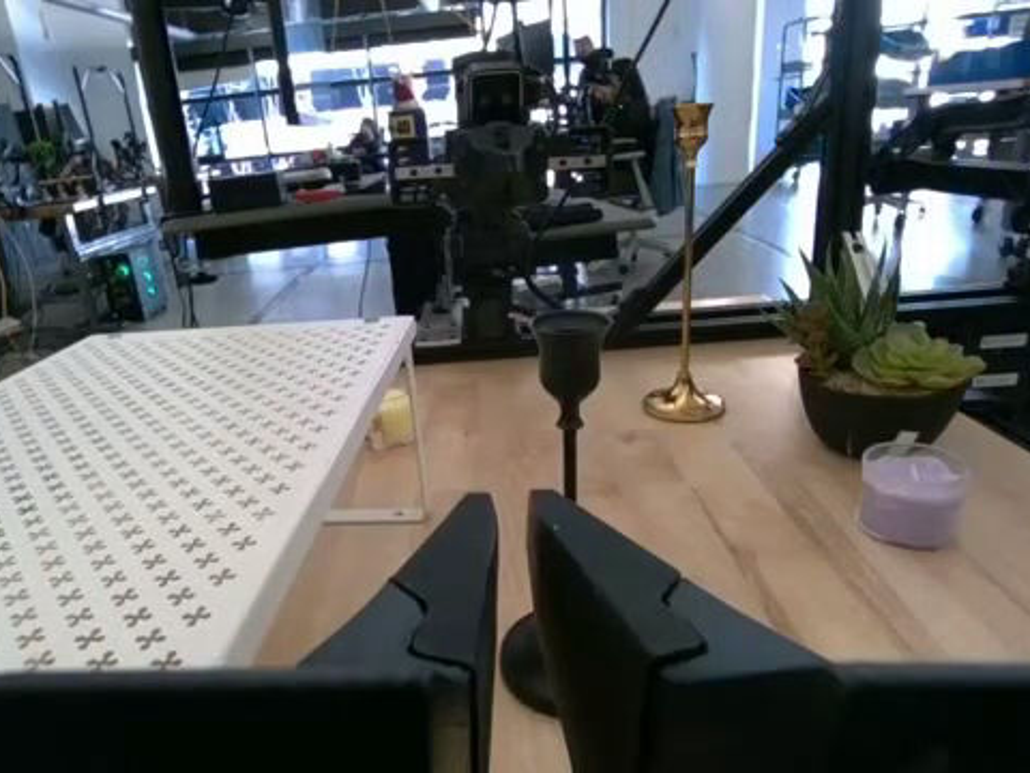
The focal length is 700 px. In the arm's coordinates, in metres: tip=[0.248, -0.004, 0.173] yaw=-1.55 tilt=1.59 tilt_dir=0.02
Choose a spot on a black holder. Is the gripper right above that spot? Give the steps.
Black holder: pixel (569, 329)
Going straight down, the gripper lands at: (520, 759)
Gap right in the picture ≈ 0.038 m
Gap up in the picture ≈ 0.161 m
Picture right, in the arm's axes = (cos(yaw), sin(yaw)) = (cos(-1.55), sin(-1.55)) = (0.021, -1.000)
Picture up, in the arm's axes = (-sin(yaw), cos(yaw)) = (1.000, 0.021)
Move = gap right * picture right + gap up * picture up = 0.038 * (0.021, -1.000) + 0.161 * (1.000, 0.021) = (0.162, -0.035) m
New position = tip + move = (0.248, -0.004) + (0.162, -0.035) = (0.410, -0.039) m
Length of the move = sqrt(0.162^2 + (-0.035)^2) = 0.166 m
Lined up (within 0.02 m)? 0.166 >= 0.02, so no
